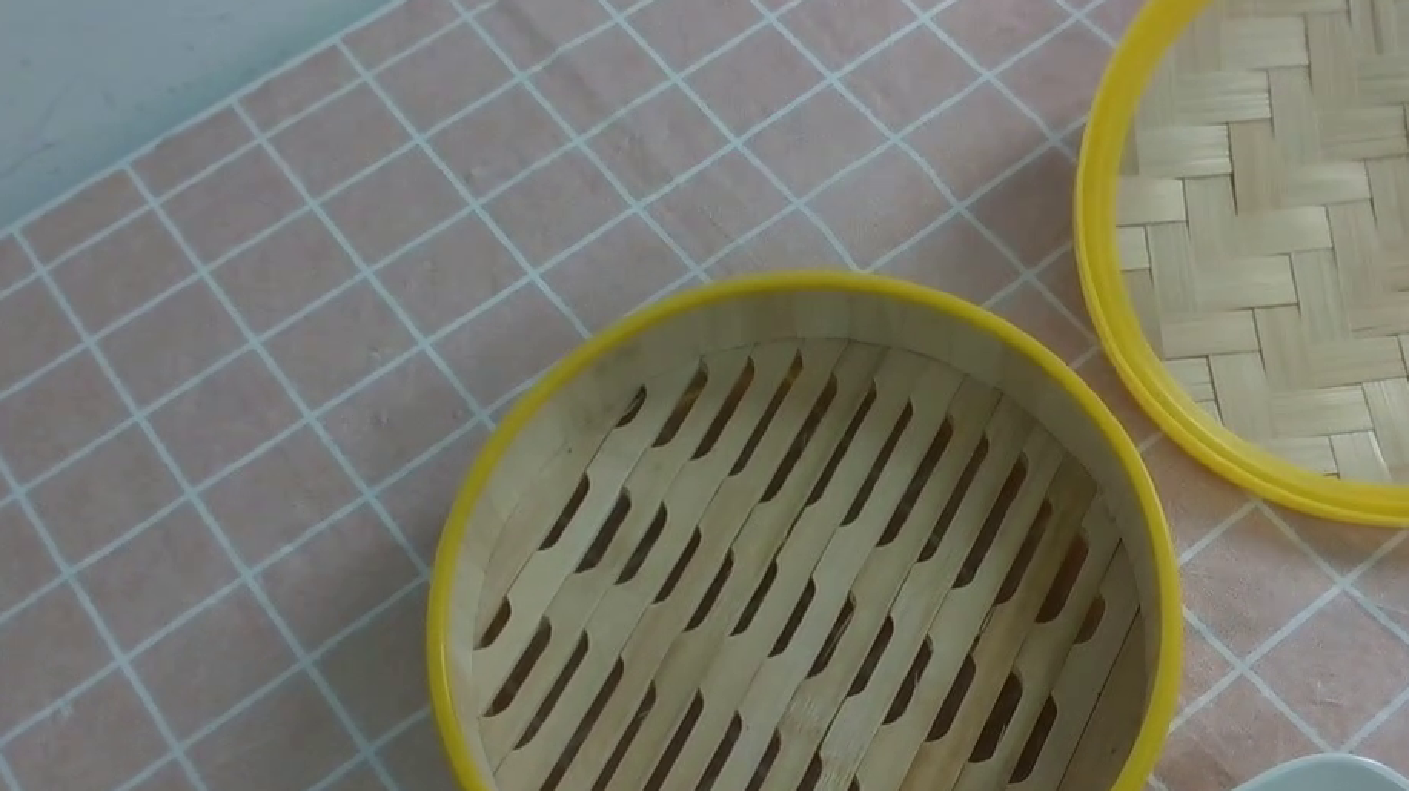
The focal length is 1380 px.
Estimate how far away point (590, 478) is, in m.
0.460
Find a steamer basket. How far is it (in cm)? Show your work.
Pixel: (805, 607)
Edges: (468, 478), (1148, 775)
Size in pixels = sqrt((1148 - 468)^2 + (775 - 478)^2) = 742 px
Real size: about 22.2 cm
Distance from the camera = focal length * real size / size in pixels = 1380 * 22.2 / 742 = 41.3 cm
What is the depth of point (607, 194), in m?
0.541
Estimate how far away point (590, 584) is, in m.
0.446
